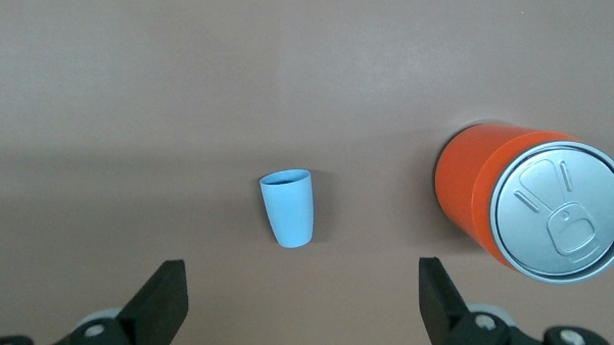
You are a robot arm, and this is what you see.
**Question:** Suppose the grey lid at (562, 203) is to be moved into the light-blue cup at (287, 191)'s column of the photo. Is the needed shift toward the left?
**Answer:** yes

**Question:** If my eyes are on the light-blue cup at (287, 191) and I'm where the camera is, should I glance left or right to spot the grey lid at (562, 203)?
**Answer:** right

